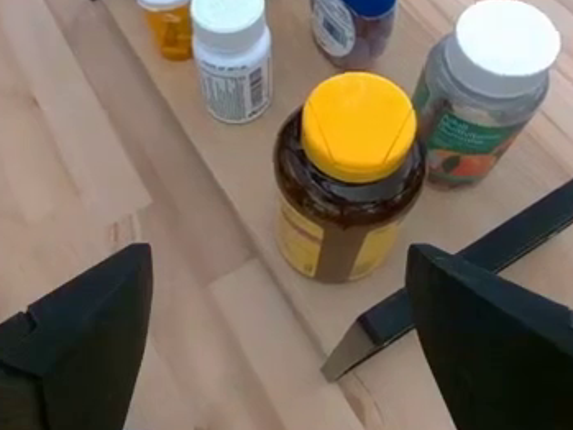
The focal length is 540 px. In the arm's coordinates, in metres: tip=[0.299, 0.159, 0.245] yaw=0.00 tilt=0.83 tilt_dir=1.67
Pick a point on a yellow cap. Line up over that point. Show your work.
Yellow cap: at (358, 112)
Where the gripper would land: (297, 387)
Error right in the image ≈ 0.031 m
Error up in the image ≈ 0.091 m
Image right, in the arm's axes = (cos(yaw), sin(yaw)) = (cos(0.00), sin(0.00)) = (1.000, 0.000)
Image up, in the arm's axes = (-sin(yaw), cos(yaw)) = (0.000, 1.000)
Move = error right × image right + error up × image up = 0.031 × (1.000, 0.000) + 0.091 × (0.000, 1.000) = (0.031, 0.091) m
Goal = tip + move = (0.299, 0.159) + (0.031, 0.091) = (0.330, 0.250) m
Distance to move = √(0.031² + 0.091²) = 0.096 m
Already lined up (within 0.02 m)? 0.096 ≥ 0.02, so no
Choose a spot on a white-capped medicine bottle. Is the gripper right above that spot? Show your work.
White-capped medicine bottle: at (230, 30)
Where the gripper would land: (297, 387)
Error right in the image ≈ -0.028 m
Error up in the image ≈ 0.177 m
Image right, in the arm's axes = (cos(yaw), sin(yaw)) = (cos(0.00), sin(0.00)) = (1.000, 0.000)
Image up, in the arm's axes = (-sin(yaw), cos(yaw)) = (0.000, 1.000)
Move = error right × image right + error up × image up = -0.028 × (1.000, 0.000) + 0.177 × (0.000, 1.000) = (-0.028, 0.177) m
Goal = tip + move = (0.299, 0.159) + (-0.028, 0.177) = (0.271, 0.336) m
Distance to move = √((-0.028)² + 0.177²) = 0.179 m
Lined up (within 0.02 m)? 0.179 ≥ 0.02, so no
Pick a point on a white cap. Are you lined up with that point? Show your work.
White cap: at (504, 48)
Where the gripper would land: (297, 387)
Error right in the image ≈ 0.107 m
Error up in the image ≈ 0.138 m
Image right, in the arm's axes = (cos(yaw), sin(yaw)) = (cos(0.00), sin(0.00)) = (1.000, 0.000)
Image up, in the arm's axes = (-sin(yaw), cos(yaw)) = (0.000, 1.000)
Move = error right × image right + error up × image up = 0.107 × (1.000, 0.000) + 0.138 × (0.000, 1.000) = (0.107, 0.138) m
Goal = tip + move = (0.299, 0.159) + (0.107, 0.138) = (0.406, 0.297) m
Distance to move = √(0.107² + 0.138²) = 0.175 m
Lined up (within 0.02 m)? 0.175 ≥ 0.02, so no
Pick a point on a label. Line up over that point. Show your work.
Label: at (237, 86)
Where the gripper would land: (297, 387)
Error right in the image ≈ -0.029 m
Error up in the image ≈ 0.173 m
Image right, in the arm's axes = (cos(yaw), sin(yaw)) = (cos(0.00), sin(0.00)) = (1.000, 0.000)
Image up, in the arm's axes = (-sin(yaw), cos(yaw)) = (0.000, 1.000)
Move = error right × image right + error up × image up = -0.029 × (1.000, 0.000) + 0.173 × (0.000, 1.000) = (-0.029, 0.173) m
Goal = tip + move = (0.299, 0.159) + (-0.029, 0.173) = (0.270, 0.332) m
Distance to move = √((-0.029)² + 0.173²) = 0.175 m
Already lined up (within 0.02 m)? 0.175 ≥ 0.02, so no
